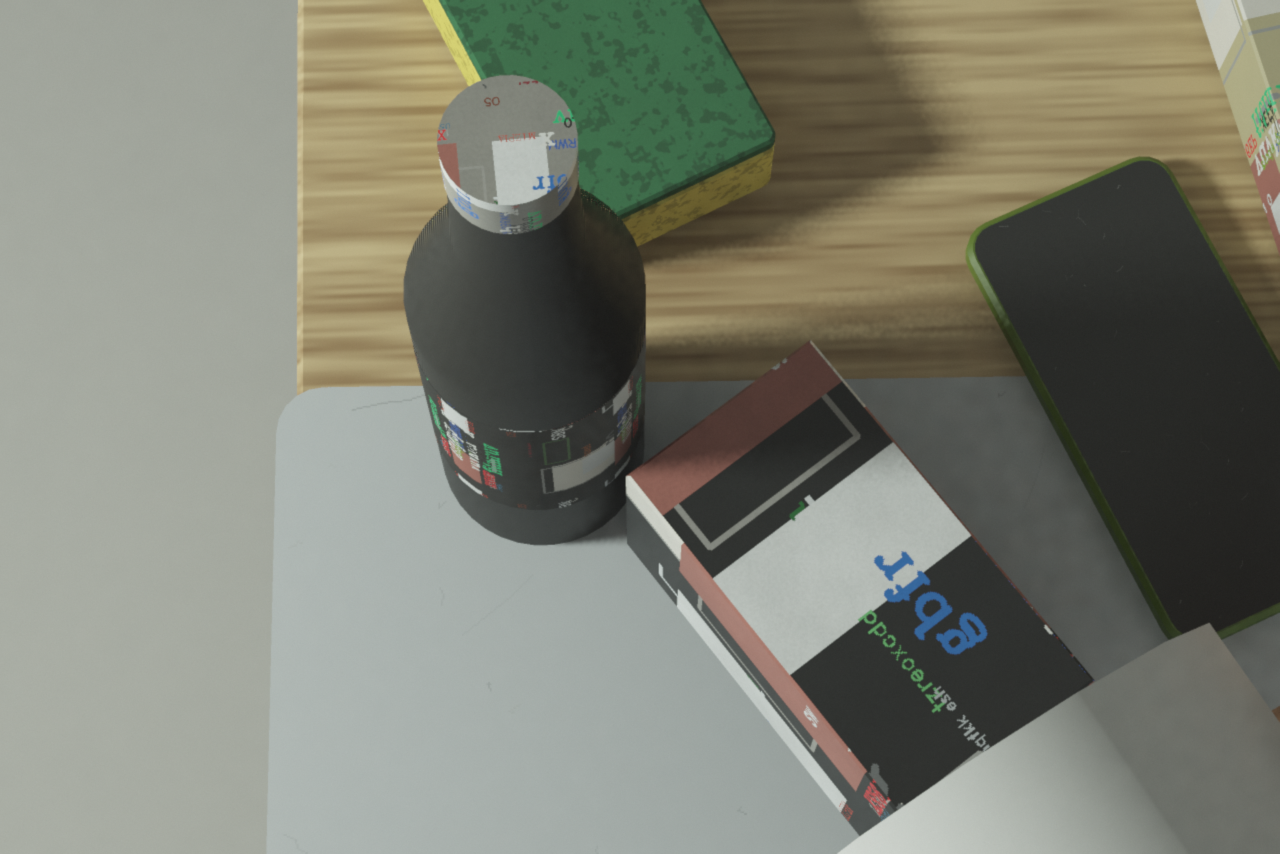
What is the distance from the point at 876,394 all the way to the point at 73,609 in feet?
3.209

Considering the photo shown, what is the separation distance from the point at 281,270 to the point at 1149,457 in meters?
1.032

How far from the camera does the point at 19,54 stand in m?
1.778

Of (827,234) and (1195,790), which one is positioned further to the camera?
(827,234)

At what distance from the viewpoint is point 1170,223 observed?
0.802 metres

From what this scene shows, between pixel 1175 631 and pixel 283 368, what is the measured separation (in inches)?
40.42

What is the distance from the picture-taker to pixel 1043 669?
696mm

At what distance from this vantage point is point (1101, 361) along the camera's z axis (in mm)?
789

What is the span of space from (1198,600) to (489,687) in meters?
0.206

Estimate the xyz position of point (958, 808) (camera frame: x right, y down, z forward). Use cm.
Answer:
(4.5, 5.4, 37.6)

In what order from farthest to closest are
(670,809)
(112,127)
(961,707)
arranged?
(112,127) → (670,809) → (961,707)

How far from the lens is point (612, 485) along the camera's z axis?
0.751 m

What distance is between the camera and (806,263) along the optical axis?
31.79 inches

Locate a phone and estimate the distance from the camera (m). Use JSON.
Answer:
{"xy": [1149, 385], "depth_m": 0.787}

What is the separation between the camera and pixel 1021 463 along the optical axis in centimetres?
78.9

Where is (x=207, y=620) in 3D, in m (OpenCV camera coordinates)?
(-0.270, 0.121, 1.666)

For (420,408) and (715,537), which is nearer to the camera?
(715,537)

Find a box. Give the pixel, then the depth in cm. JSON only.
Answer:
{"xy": [842, 590], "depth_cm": 70.2}

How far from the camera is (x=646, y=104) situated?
0.784 m
